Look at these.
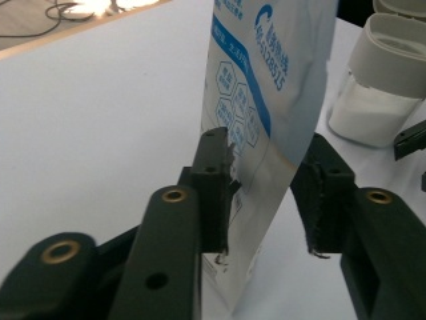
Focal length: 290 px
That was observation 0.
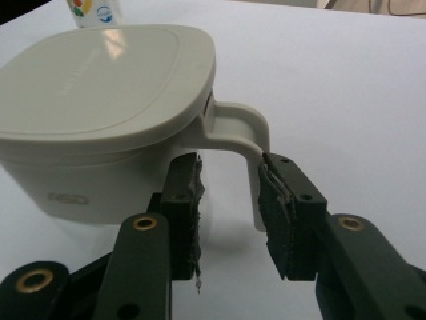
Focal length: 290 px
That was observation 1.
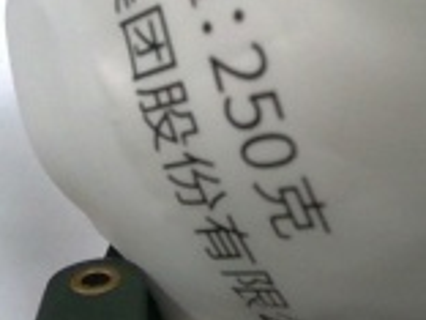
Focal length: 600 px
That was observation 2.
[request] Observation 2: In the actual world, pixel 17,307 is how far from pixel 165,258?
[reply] 0.138 m.
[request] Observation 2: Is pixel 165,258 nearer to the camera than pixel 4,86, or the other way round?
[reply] Pixel 165,258.
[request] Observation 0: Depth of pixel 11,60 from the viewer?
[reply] 0.351 m.
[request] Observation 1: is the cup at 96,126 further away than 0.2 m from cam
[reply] Nope.
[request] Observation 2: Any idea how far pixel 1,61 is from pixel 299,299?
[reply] 0.276 m.
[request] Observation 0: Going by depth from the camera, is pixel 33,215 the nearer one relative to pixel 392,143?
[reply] Yep.
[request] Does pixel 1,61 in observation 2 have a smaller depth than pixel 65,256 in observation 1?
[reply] Nope.
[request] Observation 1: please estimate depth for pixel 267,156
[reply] 0.101 m.
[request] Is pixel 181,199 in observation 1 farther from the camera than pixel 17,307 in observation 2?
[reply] Nope.
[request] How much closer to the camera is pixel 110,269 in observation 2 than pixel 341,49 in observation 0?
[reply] 0.344 m.
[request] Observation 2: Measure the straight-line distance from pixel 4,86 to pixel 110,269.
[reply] 0.231 m.
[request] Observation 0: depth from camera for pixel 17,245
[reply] 0.209 m.
